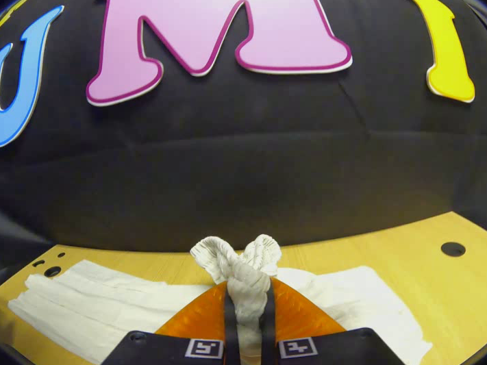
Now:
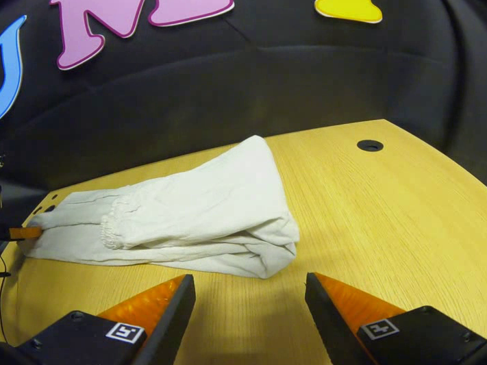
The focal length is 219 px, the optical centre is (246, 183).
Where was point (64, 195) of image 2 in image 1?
[73, 259]
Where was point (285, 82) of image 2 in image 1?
[384, 175]
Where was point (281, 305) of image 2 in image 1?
out of view
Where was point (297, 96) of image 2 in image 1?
[390, 192]
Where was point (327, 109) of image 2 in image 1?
[411, 206]
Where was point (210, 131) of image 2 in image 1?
[284, 229]
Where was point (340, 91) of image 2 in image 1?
[427, 185]
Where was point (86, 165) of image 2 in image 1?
[103, 237]
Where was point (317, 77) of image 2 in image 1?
[413, 169]
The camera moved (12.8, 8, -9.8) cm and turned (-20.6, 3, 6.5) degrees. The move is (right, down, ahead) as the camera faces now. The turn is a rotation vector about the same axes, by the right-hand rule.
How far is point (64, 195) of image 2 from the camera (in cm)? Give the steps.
Same point in image 1: (73, 259)
Lens distortion: too large to triangulate
Estimated depth ≈ 52.8 cm
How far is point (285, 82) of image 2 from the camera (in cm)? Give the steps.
Same point in image 1: (384, 175)
Lens distortion: too large to triangulate
Estimated depth ≈ 40.1 cm
